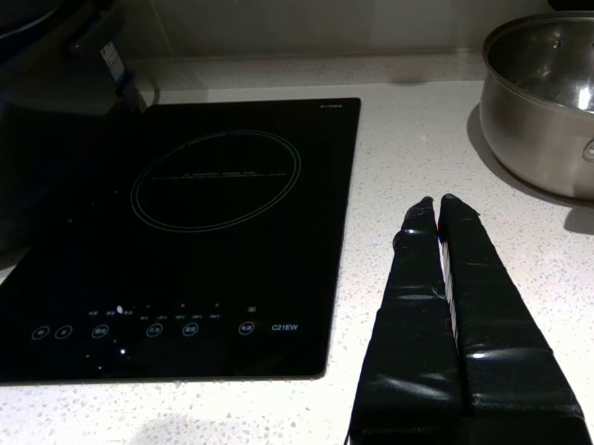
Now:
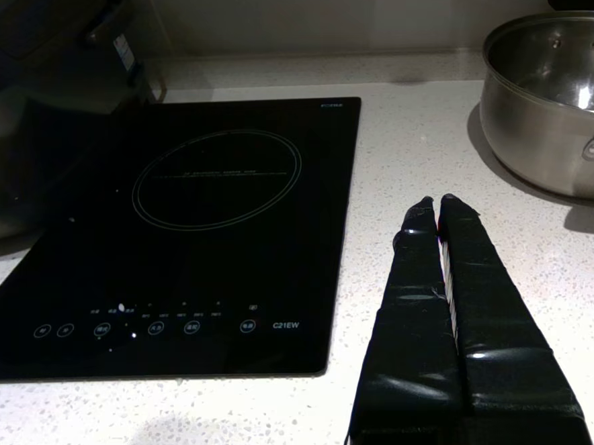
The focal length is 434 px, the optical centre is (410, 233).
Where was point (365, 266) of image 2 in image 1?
[365, 267]
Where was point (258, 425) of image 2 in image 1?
[256, 428]
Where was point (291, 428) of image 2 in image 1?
[290, 431]
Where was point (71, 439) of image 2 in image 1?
[69, 442]
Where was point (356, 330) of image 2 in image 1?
[355, 332]
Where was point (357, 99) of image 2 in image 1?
[357, 100]
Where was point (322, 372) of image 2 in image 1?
[321, 374]
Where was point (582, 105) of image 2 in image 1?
[582, 105]
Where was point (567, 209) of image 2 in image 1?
[567, 210]
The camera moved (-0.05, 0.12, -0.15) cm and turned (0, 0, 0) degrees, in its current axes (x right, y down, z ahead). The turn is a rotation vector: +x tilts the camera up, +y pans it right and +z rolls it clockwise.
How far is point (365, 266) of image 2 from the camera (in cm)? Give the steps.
Match in image 1: (365, 267)
Lens distortion: small
Corrected for the turn = (365, 267) rotated by (0, 0, 0) degrees = (365, 267)
Disparity in y = 267 − 266 = 1 px, too small to triangulate
Estimated depth ≈ 40.2 cm
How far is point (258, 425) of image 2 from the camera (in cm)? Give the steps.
Match in image 1: (256, 428)
Lens distortion: small
Corrected for the turn = (256, 428) rotated by (0, 0, 0) degrees = (256, 428)
Disparity in y = 428 − 425 = 3 px, too small to triangulate
Estimated depth ≈ 30.2 cm
